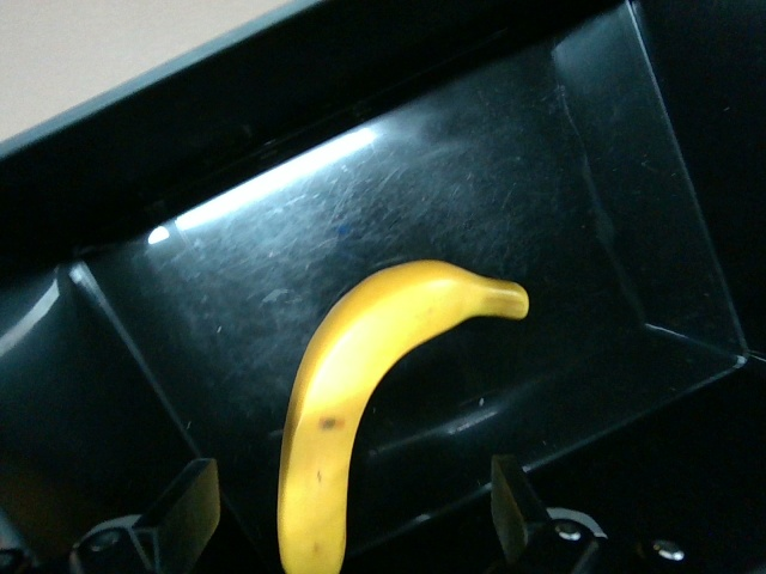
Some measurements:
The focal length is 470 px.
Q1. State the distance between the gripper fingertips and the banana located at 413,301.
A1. 7.6 centimetres

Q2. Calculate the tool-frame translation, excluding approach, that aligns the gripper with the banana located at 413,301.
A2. 2.2 centimetres to the right, then 5.4 centimetres up

